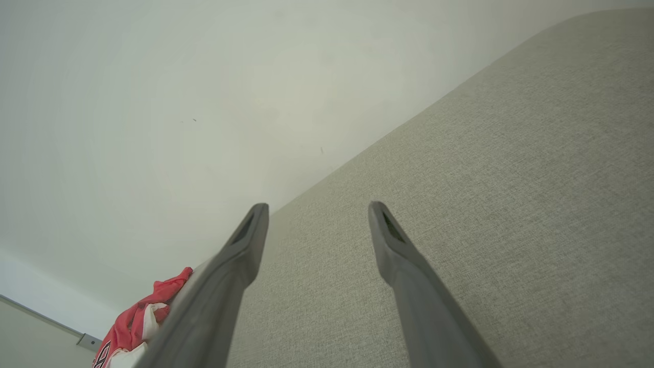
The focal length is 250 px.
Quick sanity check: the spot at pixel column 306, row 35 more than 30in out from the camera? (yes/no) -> No.
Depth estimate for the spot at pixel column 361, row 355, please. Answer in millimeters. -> Approximately 193mm.
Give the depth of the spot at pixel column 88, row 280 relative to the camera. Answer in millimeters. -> Approximately 923mm.
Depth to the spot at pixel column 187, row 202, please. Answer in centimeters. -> Approximately 71.2cm.
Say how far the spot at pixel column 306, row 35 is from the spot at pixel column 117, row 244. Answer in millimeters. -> Approximately 872mm.
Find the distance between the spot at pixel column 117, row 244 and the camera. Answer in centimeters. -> Approximately 81.6cm.
